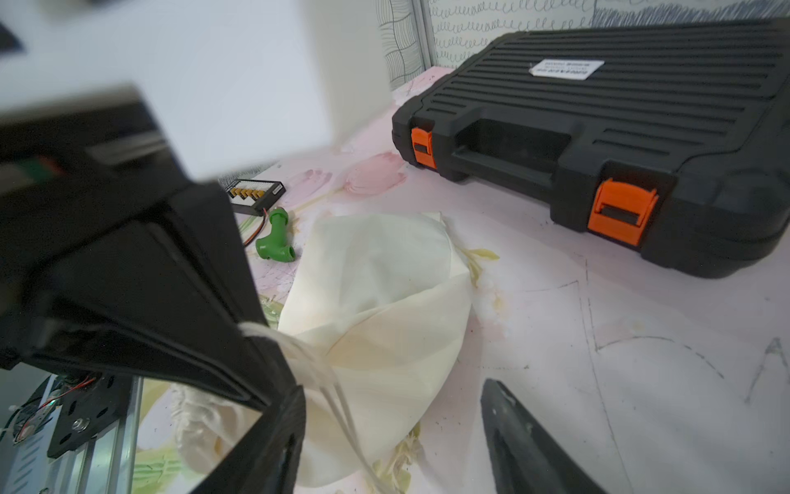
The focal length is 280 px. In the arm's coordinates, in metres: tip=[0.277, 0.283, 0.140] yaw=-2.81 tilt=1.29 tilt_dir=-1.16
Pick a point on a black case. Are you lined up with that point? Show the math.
Black case: at (673, 122)
Where the gripper would land if lowered vertically: (392, 398)
Offset right in the image ≈ 0.215 m
Offset up in the image ≈ 0.182 m
Image right, in the arm's axes = (cos(yaw), sin(yaw)) = (cos(-2.81), sin(-2.81)) = (-0.946, -0.326)
Image up, in the arm's axes = (-sin(yaw), cos(yaw)) = (0.326, -0.946)
Move = offset right × image right + offset up × image up = 0.215 × (-0.946, -0.326) + 0.182 × (0.326, -0.946) = (-0.144, -0.242) m
Goal = tip + move = (0.277, 0.283) + (-0.144, -0.242) = (0.133, 0.041) m
Length of the move = √((-0.144)² + (-0.242)²) = 0.282 m
Lined up (within 0.02 m)? 0.282 ≥ 0.02, so no
